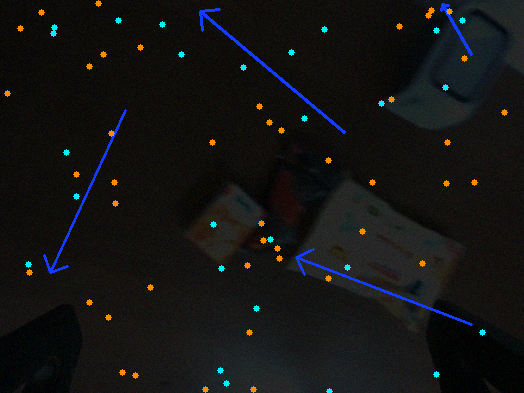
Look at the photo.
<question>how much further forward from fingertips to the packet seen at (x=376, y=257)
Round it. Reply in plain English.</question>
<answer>Measured along the approach axis, the fingertips are short of the packet seen at (x=376, y=257) by 28 cm.</answer>
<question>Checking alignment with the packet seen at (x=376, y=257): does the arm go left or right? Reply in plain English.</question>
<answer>With respect to the fingers, the packet seen at (x=376, y=257) is located on the right.</answer>
